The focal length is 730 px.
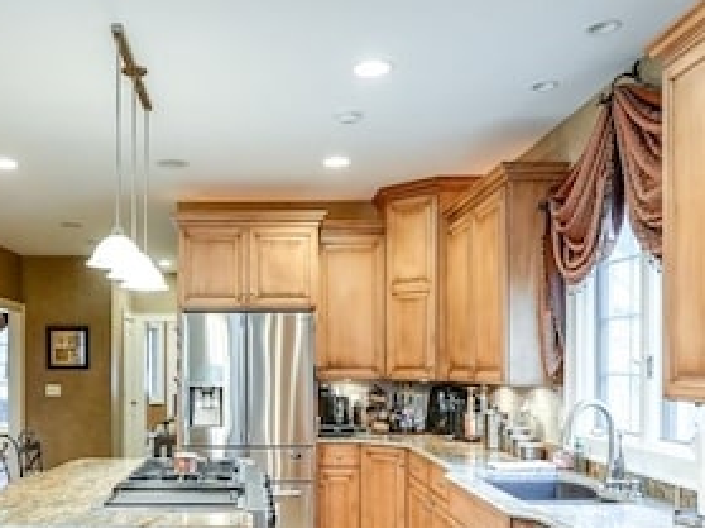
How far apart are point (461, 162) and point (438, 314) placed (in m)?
1.02

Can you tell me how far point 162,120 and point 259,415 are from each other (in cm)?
215

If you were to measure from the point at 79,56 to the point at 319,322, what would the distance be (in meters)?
2.94

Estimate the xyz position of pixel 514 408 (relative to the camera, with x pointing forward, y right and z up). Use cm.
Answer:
(476, 100, -94)

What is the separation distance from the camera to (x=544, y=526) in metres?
2.59

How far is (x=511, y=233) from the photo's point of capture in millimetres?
4262

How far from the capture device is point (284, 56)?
3.28 metres

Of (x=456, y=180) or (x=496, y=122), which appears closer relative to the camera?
(x=496, y=122)

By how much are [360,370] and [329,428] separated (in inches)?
20.3

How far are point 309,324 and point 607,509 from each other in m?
2.81

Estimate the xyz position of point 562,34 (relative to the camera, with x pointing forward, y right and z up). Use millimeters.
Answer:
(3220, 799, 881)

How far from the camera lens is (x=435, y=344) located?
17.2ft

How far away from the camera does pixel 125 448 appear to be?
817 centimetres

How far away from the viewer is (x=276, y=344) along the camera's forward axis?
5144 millimetres

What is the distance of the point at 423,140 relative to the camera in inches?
178

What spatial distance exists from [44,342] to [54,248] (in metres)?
1.13

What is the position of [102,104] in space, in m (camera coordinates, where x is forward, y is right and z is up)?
(3.69, -1.27, 0.79)

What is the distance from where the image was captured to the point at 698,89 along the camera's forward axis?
7.98 feet

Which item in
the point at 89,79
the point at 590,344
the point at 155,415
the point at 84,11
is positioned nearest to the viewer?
the point at 84,11

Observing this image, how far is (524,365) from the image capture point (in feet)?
13.9

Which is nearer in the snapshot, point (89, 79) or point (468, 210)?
point (89, 79)

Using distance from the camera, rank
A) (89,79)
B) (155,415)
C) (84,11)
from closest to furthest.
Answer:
(84,11)
(89,79)
(155,415)

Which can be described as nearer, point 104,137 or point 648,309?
point 648,309
